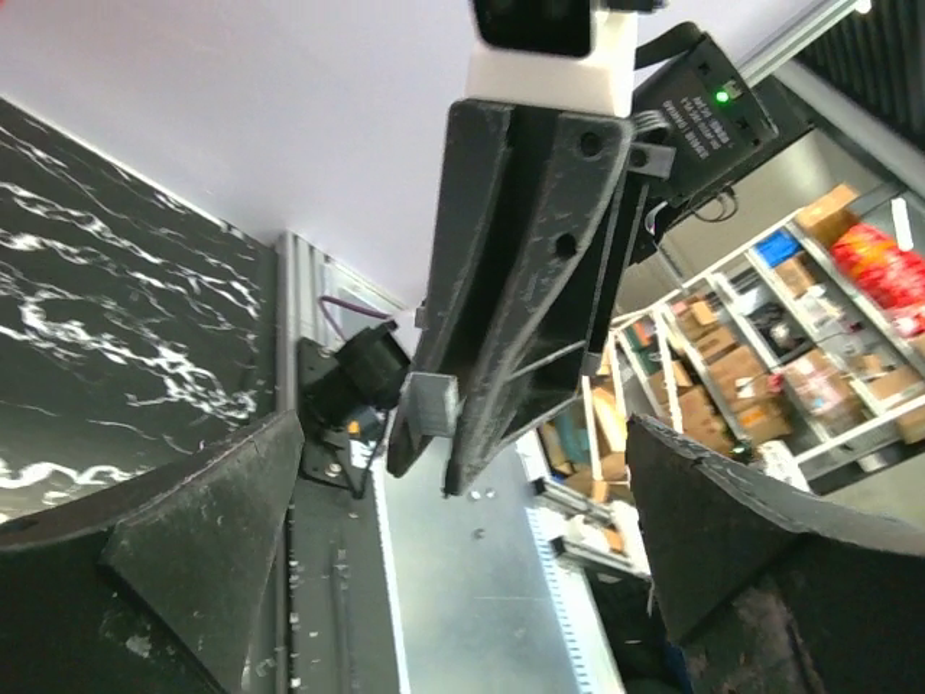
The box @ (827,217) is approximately 0.3 metres in width.
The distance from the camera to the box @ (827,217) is 3.6 metres.
